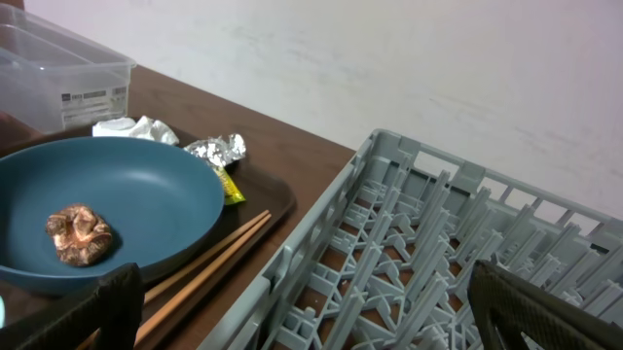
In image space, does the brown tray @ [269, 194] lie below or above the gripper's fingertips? Above.
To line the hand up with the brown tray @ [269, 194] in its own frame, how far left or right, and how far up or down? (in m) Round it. Left by 0.05 metres, then down by 0.13 metres.
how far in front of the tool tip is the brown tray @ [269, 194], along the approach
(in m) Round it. 0.30 metres.
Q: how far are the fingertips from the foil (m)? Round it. 0.37 metres.
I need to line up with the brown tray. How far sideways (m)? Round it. Left by 0.05 metres.
